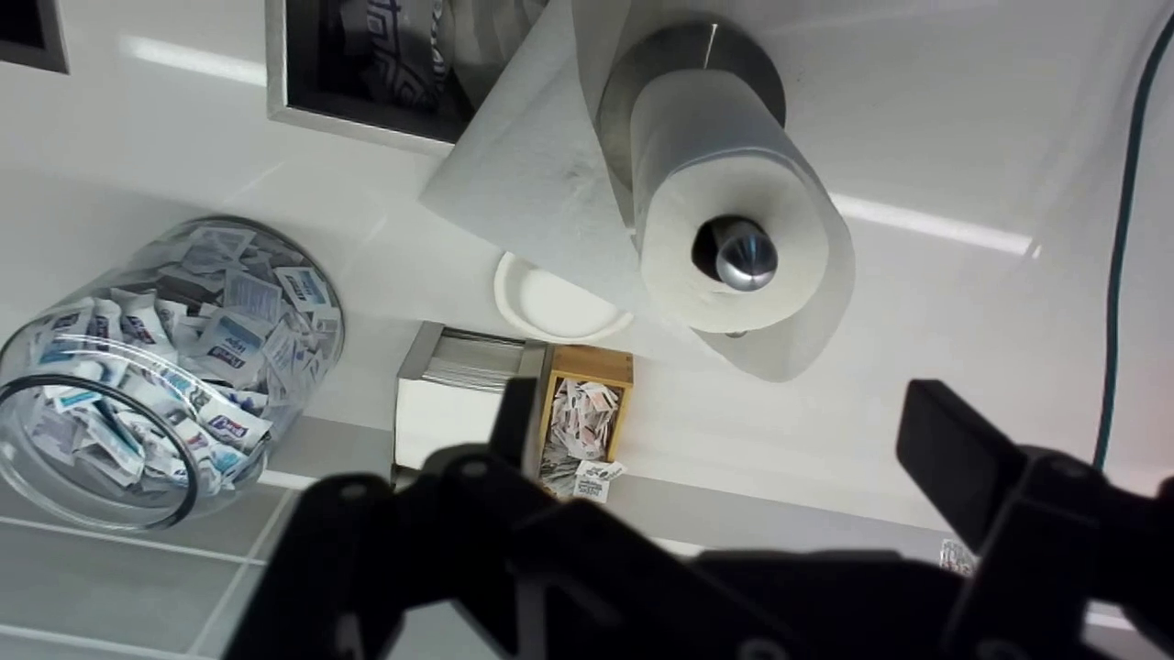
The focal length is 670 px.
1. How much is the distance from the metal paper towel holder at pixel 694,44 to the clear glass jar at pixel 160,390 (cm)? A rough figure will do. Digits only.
52
